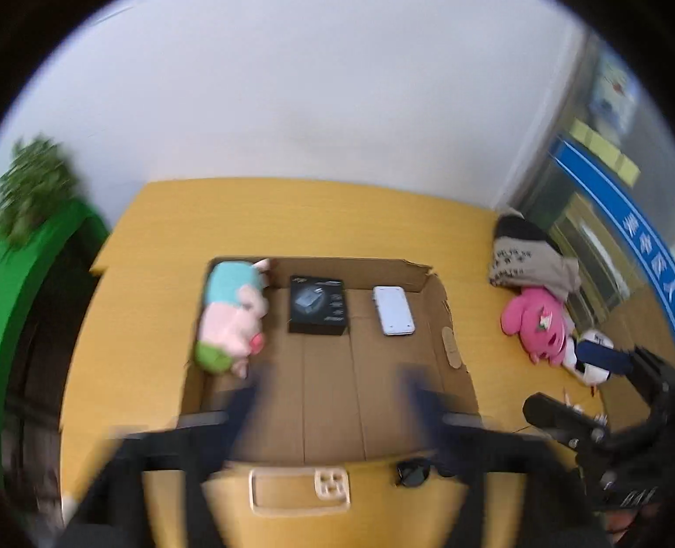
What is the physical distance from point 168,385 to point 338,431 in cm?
28.7

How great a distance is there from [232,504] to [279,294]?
0.379 m

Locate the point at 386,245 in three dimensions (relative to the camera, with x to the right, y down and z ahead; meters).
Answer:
(0.120, -0.070, 0.649)

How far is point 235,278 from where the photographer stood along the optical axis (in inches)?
15.62

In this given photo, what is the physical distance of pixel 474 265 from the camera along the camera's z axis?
673 millimetres

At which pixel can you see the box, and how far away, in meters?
[437, 298], 0.495 meters

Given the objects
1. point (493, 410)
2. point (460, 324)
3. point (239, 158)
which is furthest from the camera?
point (239, 158)

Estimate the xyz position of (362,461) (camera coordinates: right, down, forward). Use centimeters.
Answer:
(4.0, 28.2, 33.5)

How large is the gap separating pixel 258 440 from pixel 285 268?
29.3 centimetres

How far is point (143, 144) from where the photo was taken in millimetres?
569

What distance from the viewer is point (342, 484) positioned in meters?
0.300

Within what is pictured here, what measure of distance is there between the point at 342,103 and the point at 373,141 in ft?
0.476

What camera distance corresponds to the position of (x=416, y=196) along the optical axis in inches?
32.85

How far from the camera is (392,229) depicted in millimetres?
695

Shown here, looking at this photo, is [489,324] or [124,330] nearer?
[124,330]

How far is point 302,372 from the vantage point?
41.4 centimetres

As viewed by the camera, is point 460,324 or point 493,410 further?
point 460,324

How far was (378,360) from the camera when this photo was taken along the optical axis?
0.451 m
